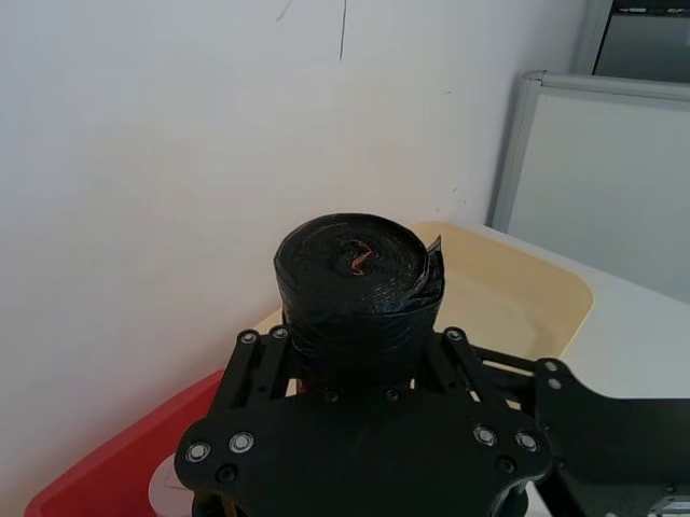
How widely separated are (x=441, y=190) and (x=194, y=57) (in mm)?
463

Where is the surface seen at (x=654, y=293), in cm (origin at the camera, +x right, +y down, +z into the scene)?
(43.2, 4.2, 58.8)

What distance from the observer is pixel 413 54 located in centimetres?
51.0

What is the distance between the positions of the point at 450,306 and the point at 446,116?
0.277 metres

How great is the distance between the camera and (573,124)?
28.76 inches

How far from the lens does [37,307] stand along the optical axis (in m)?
0.308

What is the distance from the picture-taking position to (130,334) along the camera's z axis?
1.227 feet

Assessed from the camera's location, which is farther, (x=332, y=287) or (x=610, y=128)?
(x=610, y=128)

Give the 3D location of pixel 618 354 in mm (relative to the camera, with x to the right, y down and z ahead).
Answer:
(323, 109, 499)

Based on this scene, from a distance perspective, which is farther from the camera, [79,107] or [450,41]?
[450,41]

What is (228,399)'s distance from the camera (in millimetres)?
124

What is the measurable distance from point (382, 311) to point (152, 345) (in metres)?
0.347

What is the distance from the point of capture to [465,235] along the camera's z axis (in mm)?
592

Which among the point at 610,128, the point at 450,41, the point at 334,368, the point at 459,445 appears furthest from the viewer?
the point at 610,128

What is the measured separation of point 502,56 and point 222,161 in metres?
0.536

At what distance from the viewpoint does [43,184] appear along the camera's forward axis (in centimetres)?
28.1

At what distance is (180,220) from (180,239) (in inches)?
0.71

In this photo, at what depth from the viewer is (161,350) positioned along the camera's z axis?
405 millimetres

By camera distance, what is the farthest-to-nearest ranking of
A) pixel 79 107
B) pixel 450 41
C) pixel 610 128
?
pixel 610 128, pixel 450 41, pixel 79 107

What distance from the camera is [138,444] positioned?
0.358 m

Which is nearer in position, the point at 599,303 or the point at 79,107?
the point at 79,107

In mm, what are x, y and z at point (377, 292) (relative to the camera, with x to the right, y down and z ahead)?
(9, 8, 117)

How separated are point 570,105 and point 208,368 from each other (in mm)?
707
